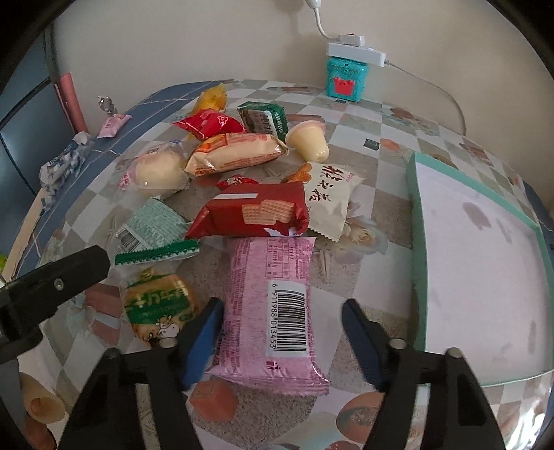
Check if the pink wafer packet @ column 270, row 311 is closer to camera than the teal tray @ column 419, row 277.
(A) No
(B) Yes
B
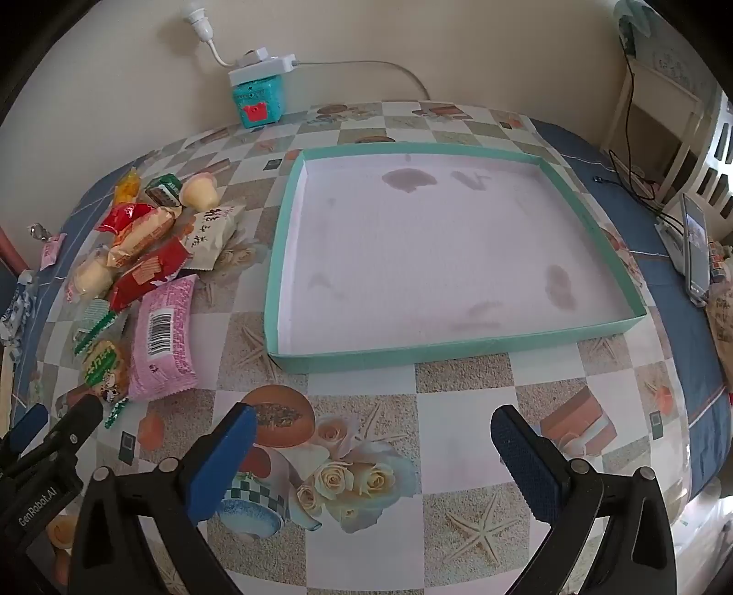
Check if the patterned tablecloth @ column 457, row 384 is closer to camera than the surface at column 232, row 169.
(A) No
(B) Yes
B
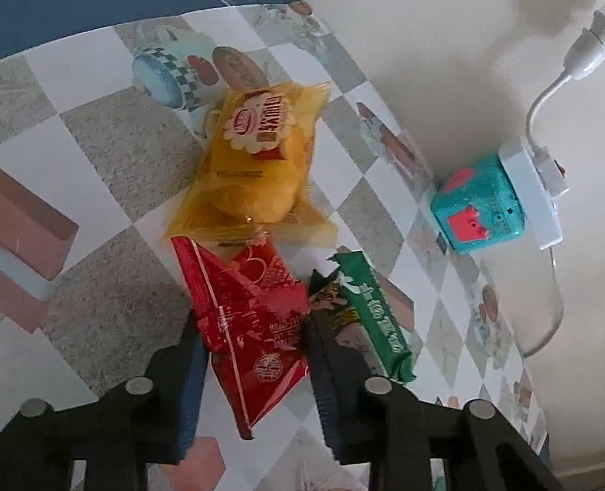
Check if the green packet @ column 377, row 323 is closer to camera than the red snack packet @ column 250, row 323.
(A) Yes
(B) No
B
